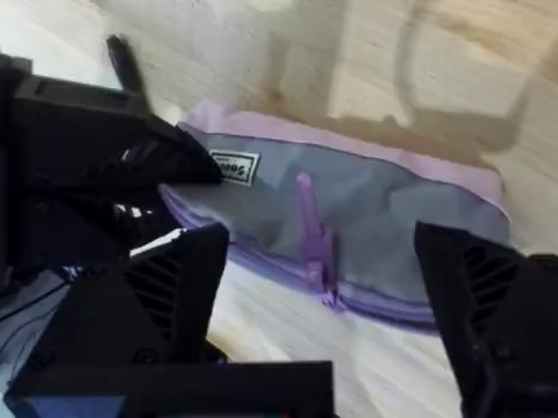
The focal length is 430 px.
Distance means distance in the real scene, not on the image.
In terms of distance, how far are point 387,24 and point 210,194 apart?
0.453 feet

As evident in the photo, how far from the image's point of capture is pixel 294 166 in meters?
0.25

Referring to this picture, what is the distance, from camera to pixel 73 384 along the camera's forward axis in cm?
10.4

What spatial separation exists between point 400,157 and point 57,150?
17.5cm

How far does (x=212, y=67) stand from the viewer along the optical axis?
313mm

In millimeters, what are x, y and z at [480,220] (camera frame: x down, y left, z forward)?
(6, -110, 224)

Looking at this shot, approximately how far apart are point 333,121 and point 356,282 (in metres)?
0.12

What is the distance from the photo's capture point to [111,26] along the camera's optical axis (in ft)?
1.13

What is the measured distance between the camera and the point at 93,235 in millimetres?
223

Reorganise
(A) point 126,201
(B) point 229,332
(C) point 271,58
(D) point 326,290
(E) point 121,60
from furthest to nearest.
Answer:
(B) point 229,332
(E) point 121,60
(C) point 271,58
(A) point 126,201
(D) point 326,290

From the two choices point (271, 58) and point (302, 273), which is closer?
point (302, 273)

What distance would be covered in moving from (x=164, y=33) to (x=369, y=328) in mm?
285

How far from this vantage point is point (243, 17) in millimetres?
281

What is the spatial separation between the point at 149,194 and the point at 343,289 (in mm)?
116

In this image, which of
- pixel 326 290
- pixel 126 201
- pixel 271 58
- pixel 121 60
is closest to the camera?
pixel 326 290

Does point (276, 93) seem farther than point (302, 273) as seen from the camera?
Yes

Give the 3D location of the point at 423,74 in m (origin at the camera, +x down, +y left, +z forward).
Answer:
(-0.077, -0.083, 0.236)

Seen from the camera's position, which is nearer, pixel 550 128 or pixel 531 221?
pixel 550 128

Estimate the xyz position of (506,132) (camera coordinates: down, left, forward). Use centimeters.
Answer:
(-4.3, -12.7, 22.7)

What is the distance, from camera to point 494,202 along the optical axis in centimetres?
22.8

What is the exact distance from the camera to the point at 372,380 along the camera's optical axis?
0.39m

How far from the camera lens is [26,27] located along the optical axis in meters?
0.40

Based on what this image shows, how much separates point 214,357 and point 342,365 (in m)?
0.17
